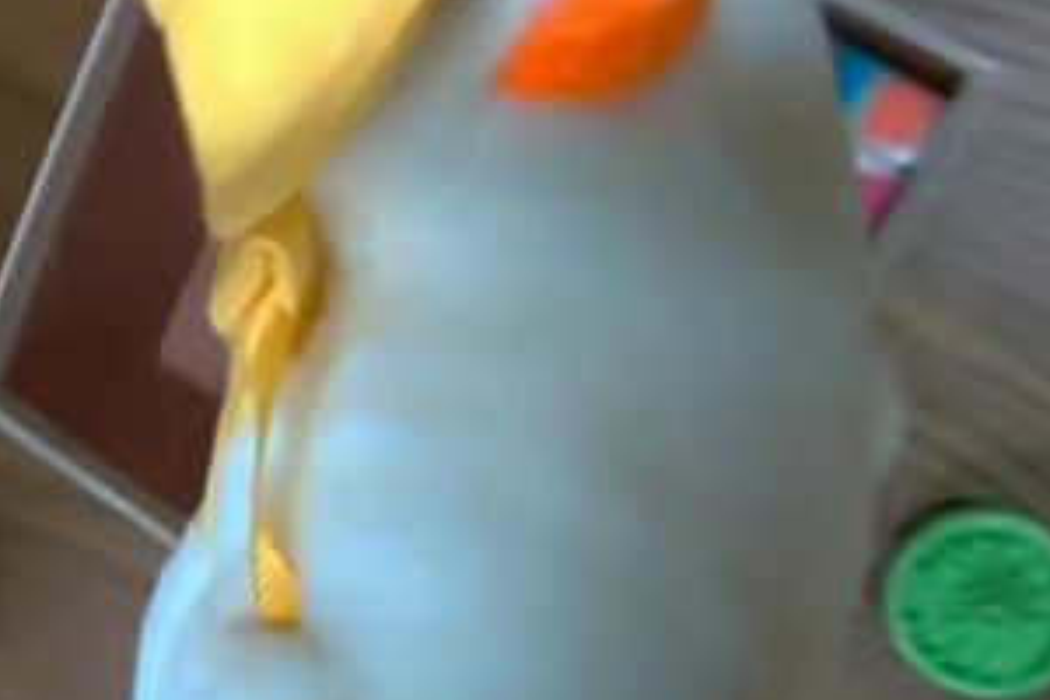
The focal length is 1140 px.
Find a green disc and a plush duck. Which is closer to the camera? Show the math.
Green disc: pixel (992, 589), depth ≈ 30.1 cm
Plush duck: pixel (491, 642), depth ≈ 8.0 cm
Depths: 8.0 < 30.1
Answer: plush duck
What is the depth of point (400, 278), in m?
0.087
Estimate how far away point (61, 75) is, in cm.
40.2
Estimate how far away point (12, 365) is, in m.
0.327
